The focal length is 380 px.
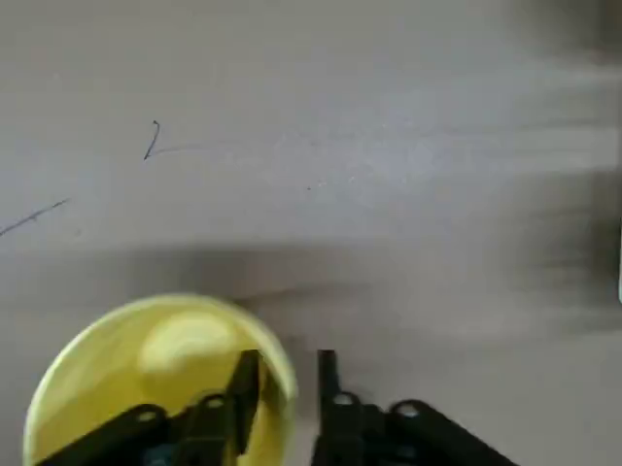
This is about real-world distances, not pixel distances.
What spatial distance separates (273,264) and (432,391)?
0.355 ft

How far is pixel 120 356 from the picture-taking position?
169mm

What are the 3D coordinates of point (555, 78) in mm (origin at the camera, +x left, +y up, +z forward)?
(-123, 80, 189)

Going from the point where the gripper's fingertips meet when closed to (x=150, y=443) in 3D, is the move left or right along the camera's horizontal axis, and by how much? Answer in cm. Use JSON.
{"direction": "left", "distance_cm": 3.4}

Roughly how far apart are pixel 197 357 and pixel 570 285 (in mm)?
195

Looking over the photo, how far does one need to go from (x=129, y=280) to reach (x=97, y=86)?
0.330ft

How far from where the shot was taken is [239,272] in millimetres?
196

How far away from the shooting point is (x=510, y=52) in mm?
189

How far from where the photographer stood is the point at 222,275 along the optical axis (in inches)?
7.71

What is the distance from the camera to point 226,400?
0.363 feet

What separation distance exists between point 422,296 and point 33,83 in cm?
22.7

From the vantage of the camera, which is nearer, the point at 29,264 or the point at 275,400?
the point at 275,400

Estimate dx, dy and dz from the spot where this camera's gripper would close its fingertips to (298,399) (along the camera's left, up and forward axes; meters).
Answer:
(-0.001, -0.033, 0.044)

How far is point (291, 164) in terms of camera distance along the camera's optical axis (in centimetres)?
19.2

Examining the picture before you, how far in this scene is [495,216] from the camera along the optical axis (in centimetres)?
19.3

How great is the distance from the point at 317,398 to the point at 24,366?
0.514 ft

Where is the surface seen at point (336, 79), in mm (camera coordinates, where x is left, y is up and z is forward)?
(-12, 79, 190)

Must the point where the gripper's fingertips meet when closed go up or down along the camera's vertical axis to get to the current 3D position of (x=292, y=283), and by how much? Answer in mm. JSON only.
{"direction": "up", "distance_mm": 29}

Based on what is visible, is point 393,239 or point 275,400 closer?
point 275,400

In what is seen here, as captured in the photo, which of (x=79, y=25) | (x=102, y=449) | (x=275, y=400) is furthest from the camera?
(x=79, y=25)

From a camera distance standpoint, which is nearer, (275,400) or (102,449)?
(102,449)

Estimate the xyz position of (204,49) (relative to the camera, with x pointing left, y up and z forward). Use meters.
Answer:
(0.054, 0.094, 0.189)

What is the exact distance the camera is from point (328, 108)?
0.190 m

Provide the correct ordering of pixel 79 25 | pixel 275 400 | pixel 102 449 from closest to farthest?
1. pixel 102 449
2. pixel 275 400
3. pixel 79 25

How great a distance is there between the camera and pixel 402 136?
0.191 metres

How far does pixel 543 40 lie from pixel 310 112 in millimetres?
123

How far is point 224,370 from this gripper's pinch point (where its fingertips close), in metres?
0.049
